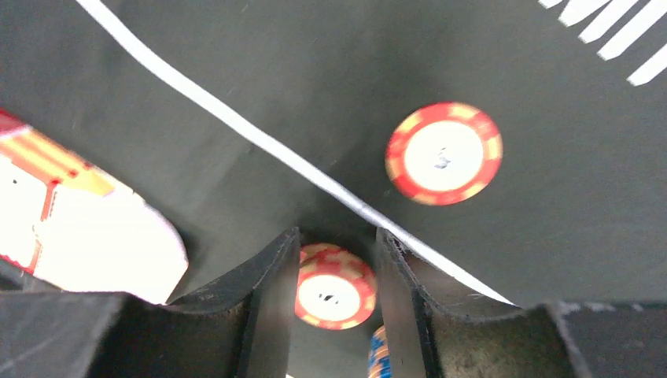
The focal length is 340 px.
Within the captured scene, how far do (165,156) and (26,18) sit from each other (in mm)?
70

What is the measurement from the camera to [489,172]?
0.128 metres

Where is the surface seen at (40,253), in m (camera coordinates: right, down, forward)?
(-0.147, 0.029, 0.165)

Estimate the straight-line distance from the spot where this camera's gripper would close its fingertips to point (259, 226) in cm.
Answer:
3.9

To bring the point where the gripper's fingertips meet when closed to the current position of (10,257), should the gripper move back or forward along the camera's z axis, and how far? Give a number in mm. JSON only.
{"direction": "forward", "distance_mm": 19}

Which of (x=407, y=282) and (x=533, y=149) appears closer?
(x=407, y=282)

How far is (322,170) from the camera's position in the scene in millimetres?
141

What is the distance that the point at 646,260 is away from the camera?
136 millimetres

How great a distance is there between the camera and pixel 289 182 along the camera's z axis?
146mm

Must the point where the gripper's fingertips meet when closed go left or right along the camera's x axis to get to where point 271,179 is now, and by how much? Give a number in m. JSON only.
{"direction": "left", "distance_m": 0.027}

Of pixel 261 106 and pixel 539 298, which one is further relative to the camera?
pixel 539 298

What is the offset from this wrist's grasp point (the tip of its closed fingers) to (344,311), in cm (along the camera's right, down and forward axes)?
(0.4, 2.7, 0.6)

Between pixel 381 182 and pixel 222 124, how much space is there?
6.8 centimetres

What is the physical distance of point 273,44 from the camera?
120 mm

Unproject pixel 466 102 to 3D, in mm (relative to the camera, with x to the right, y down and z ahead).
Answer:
(44, -32, 119)

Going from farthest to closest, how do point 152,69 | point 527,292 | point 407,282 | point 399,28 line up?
point 527,292
point 152,69
point 399,28
point 407,282

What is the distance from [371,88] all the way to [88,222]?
5.38 inches

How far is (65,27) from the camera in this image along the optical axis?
13.0 cm

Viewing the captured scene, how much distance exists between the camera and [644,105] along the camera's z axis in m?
0.110

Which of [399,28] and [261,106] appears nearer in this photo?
[399,28]

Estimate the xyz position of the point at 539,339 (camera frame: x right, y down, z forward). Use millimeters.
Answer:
(20, 15, 35)

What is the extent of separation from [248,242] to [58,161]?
9.0 centimetres

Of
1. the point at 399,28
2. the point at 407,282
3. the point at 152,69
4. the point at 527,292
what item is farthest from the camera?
the point at 527,292

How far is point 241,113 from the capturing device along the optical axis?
5.30 inches

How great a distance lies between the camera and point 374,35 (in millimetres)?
114

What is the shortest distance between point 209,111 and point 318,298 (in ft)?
0.301

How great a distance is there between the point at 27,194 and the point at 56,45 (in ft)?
0.212
